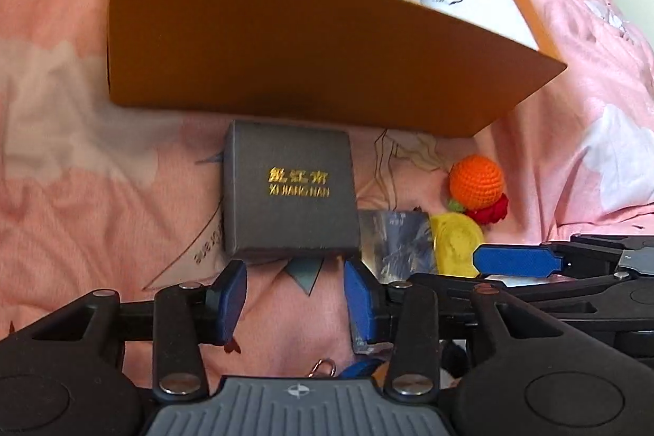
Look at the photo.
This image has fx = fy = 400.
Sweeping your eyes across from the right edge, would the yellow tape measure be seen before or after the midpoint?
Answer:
before
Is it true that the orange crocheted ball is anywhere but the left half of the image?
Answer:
yes
